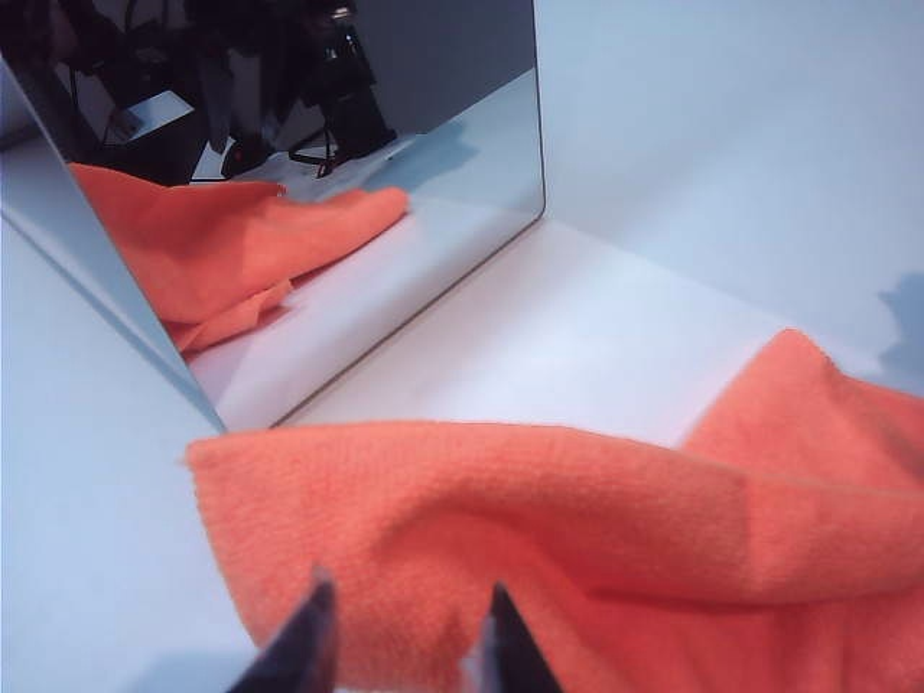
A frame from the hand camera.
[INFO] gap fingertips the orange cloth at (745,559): 115 mm
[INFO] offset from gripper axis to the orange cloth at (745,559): right 80 mm, down 54 mm
